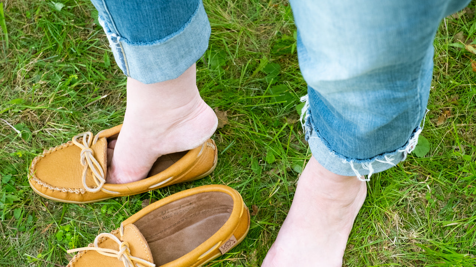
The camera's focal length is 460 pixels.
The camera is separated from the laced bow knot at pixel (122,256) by 0.54 meters.
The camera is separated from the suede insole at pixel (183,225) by 0.58 meters.
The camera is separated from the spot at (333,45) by 0.29 meters.
